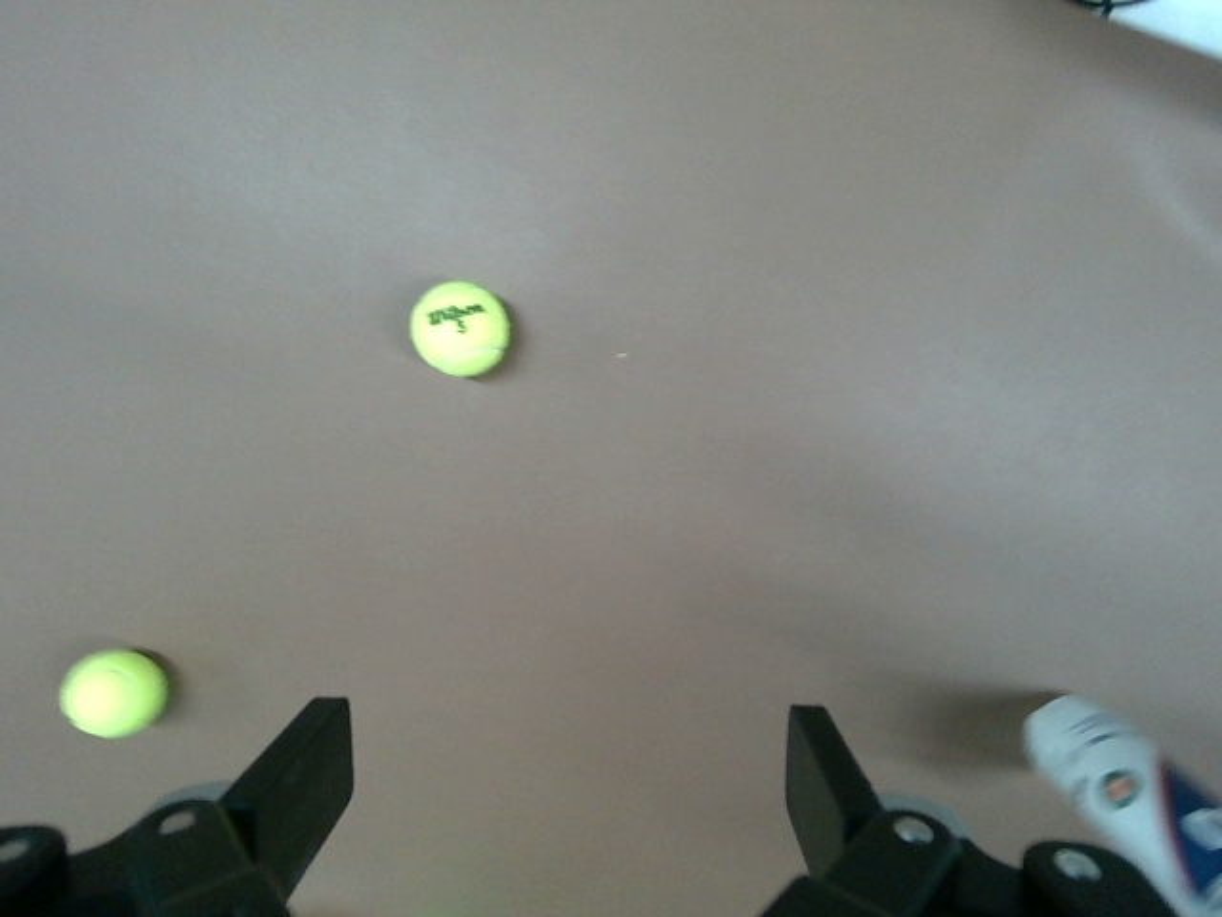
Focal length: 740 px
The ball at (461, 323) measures 0.071 m across.
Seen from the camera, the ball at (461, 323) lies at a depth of 0.523 m.
